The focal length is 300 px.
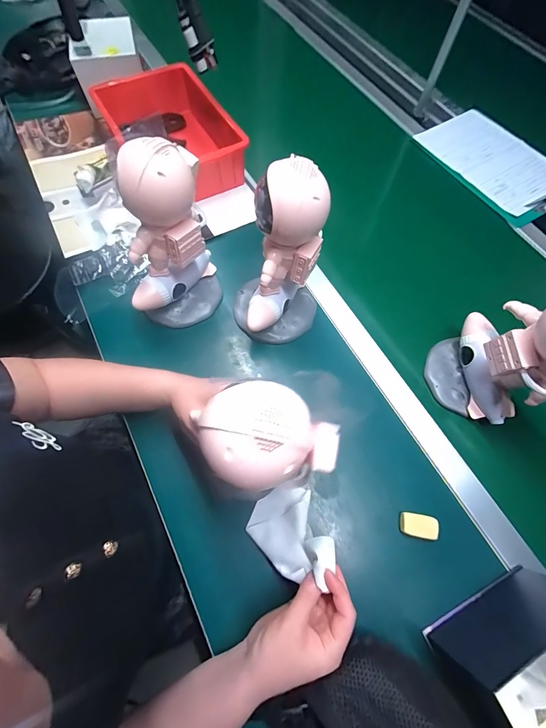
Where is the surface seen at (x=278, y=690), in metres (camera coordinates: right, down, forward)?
(0.005, 0.284, 0.265)

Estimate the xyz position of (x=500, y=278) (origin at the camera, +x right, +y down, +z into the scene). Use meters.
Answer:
(0.479, -0.181, 0.640)

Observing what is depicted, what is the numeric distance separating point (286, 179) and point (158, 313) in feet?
0.920

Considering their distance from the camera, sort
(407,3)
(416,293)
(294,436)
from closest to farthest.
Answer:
(294,436), (416,293), (407,3)

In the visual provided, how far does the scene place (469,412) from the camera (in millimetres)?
429

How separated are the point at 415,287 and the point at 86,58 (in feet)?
2.728

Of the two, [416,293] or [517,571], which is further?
[416,293]

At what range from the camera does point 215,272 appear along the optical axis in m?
0.506

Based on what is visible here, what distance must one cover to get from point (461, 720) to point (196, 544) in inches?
11.77

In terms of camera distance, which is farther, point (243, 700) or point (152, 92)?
point (152, 92)

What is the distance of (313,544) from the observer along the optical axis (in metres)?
0.307

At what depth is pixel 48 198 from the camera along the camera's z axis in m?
0.560

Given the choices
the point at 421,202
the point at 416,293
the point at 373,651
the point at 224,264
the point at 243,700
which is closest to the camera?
the point at 243,700

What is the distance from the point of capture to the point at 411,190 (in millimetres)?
700

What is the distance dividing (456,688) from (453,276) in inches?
28.28

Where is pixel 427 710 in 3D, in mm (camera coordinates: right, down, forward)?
(139, 312, 274)

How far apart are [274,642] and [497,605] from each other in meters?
0.250

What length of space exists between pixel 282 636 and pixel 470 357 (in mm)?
395

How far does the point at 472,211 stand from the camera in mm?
625

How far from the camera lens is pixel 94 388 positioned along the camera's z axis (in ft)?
1.197

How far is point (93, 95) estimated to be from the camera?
0.564 metres

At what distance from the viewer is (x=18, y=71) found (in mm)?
644

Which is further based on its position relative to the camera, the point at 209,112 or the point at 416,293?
the point at 416,293
